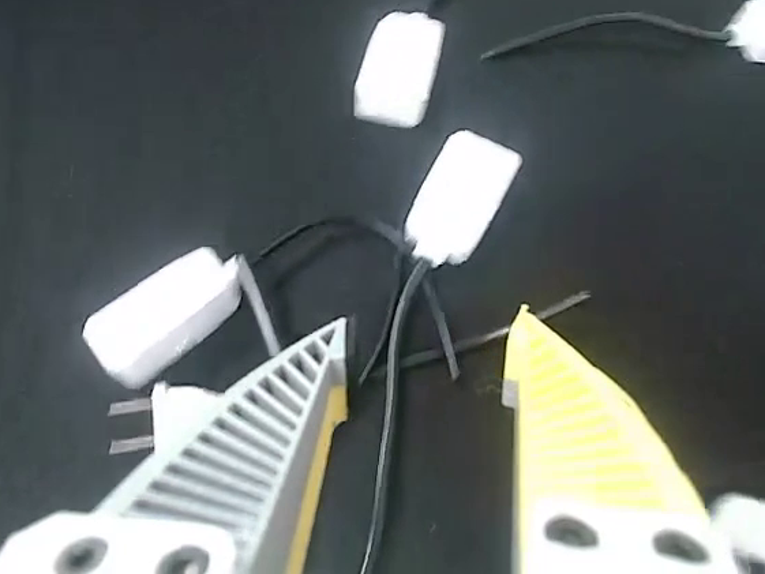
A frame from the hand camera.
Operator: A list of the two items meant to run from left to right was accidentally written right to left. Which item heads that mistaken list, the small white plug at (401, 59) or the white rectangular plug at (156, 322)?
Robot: The small white plug.
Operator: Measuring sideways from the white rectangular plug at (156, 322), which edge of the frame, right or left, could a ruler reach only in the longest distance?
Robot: Right.
